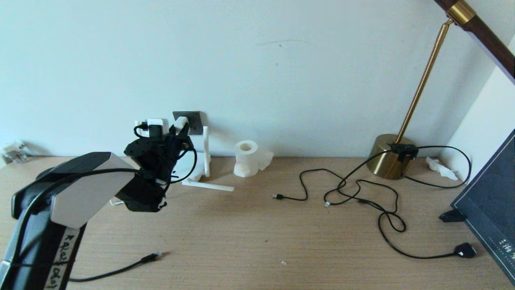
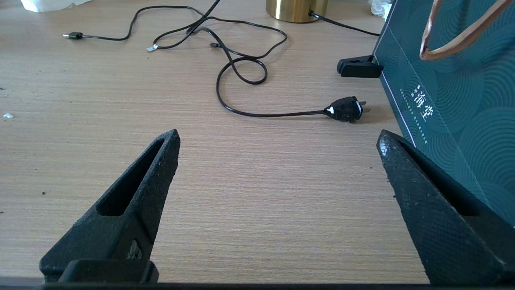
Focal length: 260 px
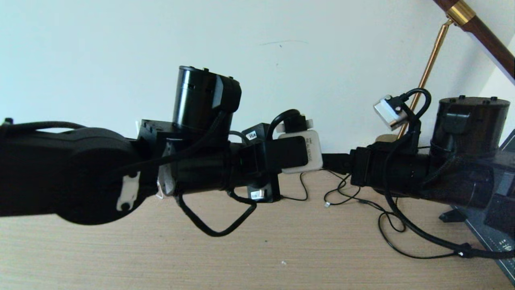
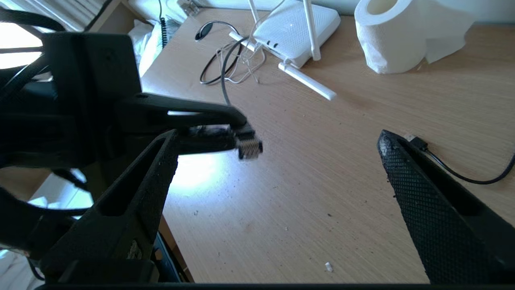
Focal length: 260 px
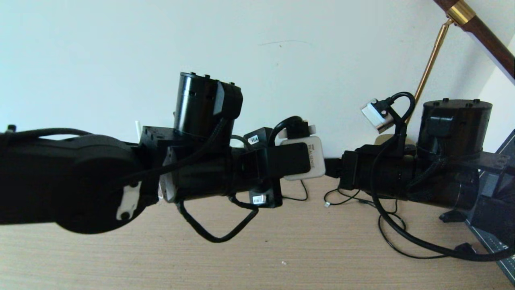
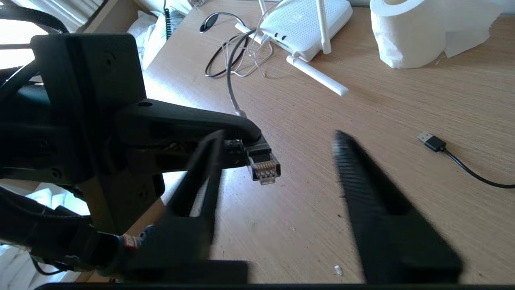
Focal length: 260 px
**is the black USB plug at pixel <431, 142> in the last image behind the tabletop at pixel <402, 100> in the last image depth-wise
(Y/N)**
N.

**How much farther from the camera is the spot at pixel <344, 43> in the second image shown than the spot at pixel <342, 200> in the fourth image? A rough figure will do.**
0.13 m.

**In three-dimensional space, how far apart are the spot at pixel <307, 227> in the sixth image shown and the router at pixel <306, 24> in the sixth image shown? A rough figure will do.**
Approximately 0.37 m.

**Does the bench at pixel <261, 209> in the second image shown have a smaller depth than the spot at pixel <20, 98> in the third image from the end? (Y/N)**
N.

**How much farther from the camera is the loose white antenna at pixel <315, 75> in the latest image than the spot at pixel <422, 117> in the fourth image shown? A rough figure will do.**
0.10 m.

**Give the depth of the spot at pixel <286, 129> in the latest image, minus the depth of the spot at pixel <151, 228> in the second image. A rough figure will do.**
0.36 m.

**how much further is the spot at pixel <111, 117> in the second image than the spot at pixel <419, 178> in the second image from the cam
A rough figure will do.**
Approximately 0.25 m.

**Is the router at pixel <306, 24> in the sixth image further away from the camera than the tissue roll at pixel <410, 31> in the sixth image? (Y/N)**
Y.

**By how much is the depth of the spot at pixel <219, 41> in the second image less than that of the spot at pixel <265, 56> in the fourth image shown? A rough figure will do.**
0.14 m.

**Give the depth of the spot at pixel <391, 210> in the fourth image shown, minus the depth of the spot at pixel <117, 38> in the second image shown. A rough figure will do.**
-0.15 m.

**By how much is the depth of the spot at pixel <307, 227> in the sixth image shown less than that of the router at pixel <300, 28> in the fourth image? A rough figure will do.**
0.16 m.

